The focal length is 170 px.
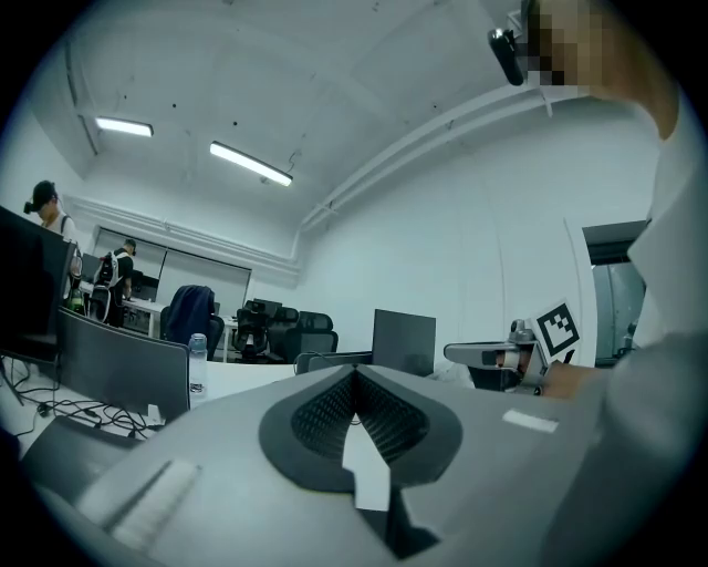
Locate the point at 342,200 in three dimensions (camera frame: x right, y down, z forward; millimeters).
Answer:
(-162, -1253, 2401)

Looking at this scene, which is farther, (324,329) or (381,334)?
(324,329)

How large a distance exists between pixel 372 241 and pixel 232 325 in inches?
96.22

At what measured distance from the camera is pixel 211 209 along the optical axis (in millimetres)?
2365

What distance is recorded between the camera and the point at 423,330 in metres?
0.886

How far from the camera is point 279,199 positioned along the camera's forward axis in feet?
9.921

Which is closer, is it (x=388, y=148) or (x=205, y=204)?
(x=388, y=148)

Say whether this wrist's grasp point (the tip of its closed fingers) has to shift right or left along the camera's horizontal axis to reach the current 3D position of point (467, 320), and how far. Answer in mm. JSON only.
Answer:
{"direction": "right", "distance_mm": 822}

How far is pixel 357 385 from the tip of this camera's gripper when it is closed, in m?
0.019

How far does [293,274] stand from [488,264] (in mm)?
3467

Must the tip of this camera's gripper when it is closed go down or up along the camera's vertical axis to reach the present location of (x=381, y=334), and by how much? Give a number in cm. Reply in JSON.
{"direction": "down", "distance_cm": 15.7}

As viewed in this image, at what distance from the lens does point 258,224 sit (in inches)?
114.37

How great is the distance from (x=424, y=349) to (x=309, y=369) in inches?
25.85

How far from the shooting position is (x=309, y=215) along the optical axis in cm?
294.8

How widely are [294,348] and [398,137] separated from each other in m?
2.775

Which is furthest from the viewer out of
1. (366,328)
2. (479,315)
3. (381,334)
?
(366,328)

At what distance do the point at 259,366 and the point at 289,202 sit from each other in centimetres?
312.6

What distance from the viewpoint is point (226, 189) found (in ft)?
8.229

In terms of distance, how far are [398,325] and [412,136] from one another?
66.30 inches

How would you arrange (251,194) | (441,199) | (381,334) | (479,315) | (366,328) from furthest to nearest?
(251,194) > (366,328) > (441,199) > (479,315) > (381,334)

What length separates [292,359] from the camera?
1235mm

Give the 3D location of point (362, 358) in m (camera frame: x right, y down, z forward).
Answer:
(0.042, 0.343, 0.717)

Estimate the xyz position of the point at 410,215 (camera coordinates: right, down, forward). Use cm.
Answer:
(63.0, -73.4, 169.0)

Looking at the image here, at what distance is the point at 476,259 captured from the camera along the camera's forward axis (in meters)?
1.098

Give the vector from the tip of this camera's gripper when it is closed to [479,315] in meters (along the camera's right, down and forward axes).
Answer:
(0.884, 0.175, 0.893)

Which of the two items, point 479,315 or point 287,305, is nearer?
point 479,315

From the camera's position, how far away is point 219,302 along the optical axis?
8.865 feet
